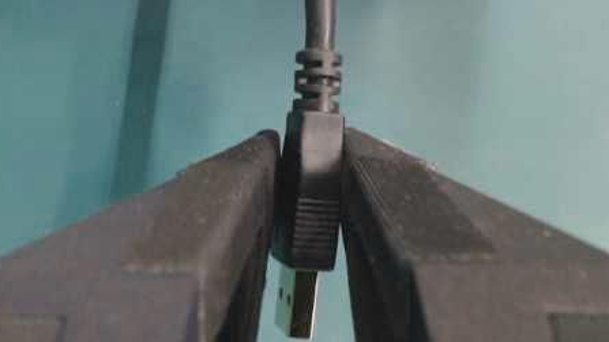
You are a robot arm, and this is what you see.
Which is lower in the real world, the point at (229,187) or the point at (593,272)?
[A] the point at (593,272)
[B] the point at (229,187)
[B]
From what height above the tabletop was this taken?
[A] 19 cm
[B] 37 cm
[A]
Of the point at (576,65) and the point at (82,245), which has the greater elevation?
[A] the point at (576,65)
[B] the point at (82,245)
[B]
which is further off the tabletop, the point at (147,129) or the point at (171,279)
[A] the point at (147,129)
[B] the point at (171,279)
[B]
